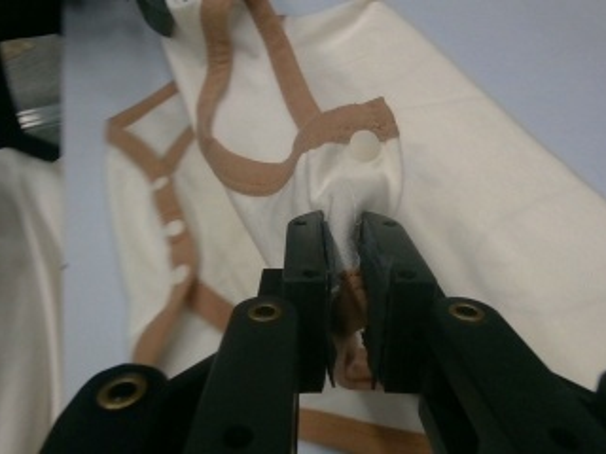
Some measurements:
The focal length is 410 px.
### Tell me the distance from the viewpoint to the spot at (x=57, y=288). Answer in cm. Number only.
21.3

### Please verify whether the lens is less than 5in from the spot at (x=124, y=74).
No.

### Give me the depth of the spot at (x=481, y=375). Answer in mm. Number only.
56

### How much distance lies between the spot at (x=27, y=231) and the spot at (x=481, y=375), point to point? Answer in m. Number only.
0.251

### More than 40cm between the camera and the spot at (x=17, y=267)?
No.

